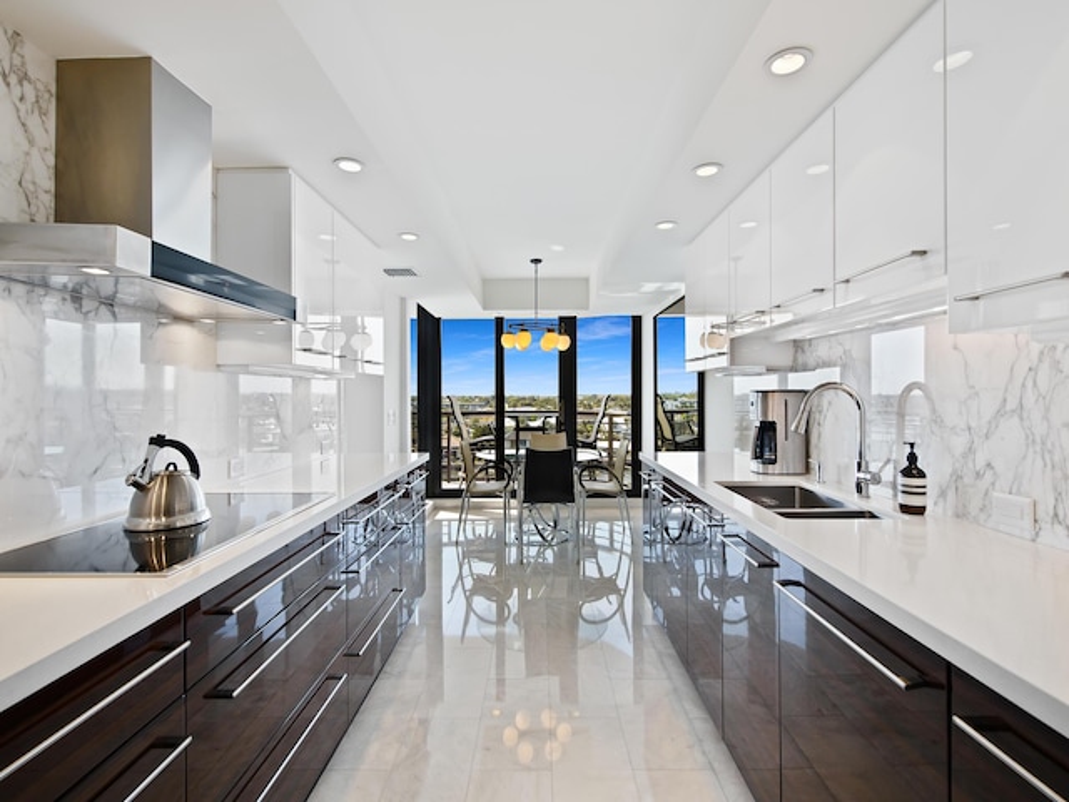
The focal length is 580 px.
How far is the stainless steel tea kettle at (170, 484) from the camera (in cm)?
160.3
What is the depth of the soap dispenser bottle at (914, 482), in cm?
176.9
